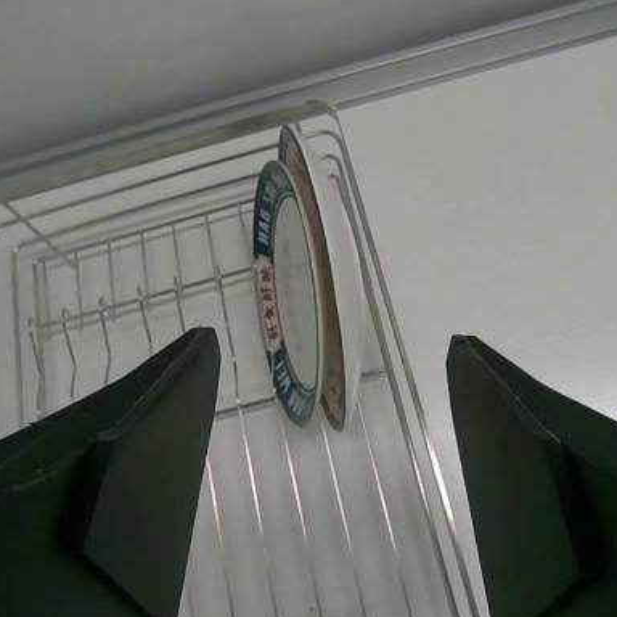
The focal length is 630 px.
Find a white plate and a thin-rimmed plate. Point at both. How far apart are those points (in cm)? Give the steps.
White plate: at (344, 309), depth ≈ 32.8 cm
Thin-rimmed plate: at (286, 277), depth ≈ 47.8 cm
Gap across the image ≈ 4.4 cm
Depth gap = 47.8 - 32.8 = 15.0 cm
Distance = sqrt(gap across the image^2 + depth gap^2) = sqrt(4.4^2 + 15.0^2) = 15.6 cm
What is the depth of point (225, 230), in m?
0.564
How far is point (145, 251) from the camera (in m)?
0.568
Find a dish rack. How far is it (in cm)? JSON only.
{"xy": [325, 534], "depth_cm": 46.3}
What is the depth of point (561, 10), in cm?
60.0
